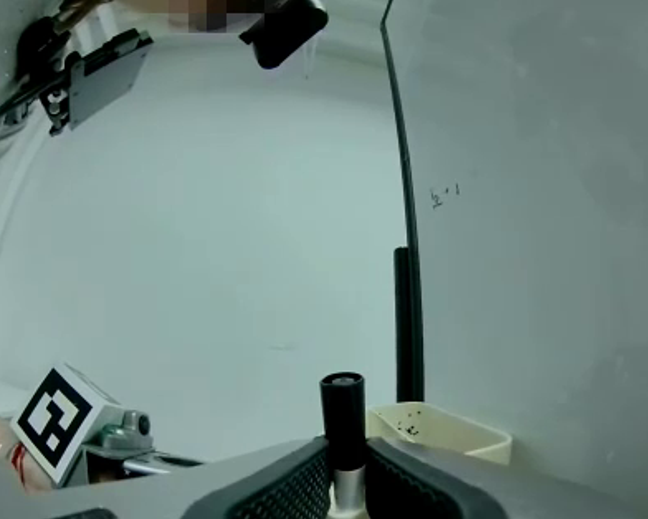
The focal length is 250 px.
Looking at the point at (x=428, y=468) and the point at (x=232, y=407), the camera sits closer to the point at (x=428, y=468).
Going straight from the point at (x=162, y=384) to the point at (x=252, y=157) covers 124.2cm.
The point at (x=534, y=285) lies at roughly 11.4cm from the camera.
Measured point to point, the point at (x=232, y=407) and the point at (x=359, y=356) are 71.6cm apart.
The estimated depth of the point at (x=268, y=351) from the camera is 116.6cm.
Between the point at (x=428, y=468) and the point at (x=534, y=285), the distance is 11.6cm.
